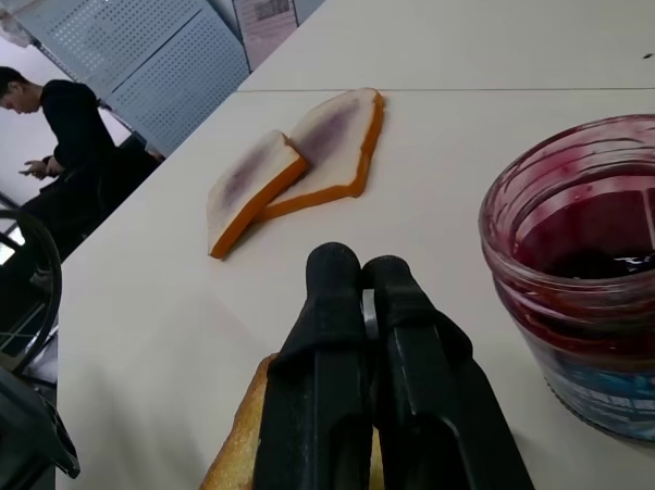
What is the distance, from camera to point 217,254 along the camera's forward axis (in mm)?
355

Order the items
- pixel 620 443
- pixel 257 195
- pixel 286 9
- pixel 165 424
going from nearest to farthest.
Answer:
pixel 620 443 < pixel 165 424 < pixel 257 195 < pixel 286 9

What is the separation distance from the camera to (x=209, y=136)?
2.087 feet

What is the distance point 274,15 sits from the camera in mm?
1029

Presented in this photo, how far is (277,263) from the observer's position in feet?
1.018

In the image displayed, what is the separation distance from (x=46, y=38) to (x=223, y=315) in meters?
1.291

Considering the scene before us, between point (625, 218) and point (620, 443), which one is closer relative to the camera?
point (625, 218)

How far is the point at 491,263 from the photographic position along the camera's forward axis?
10.8 centimetres

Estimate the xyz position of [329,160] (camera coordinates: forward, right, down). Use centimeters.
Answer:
(33.9, 0.1, -6.7)

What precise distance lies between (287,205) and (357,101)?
0.119 metres

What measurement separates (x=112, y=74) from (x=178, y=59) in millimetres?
208

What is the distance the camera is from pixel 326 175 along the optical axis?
0.326 meters

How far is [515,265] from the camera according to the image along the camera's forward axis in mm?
101

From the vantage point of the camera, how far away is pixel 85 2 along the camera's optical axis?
3.887 ft

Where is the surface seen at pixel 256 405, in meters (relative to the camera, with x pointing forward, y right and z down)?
(0.204, -0.034, 0.078)

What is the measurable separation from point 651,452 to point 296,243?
22.8 cm

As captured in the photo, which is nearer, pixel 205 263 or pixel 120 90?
pixel 205 263

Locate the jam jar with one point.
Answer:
(586, 273)
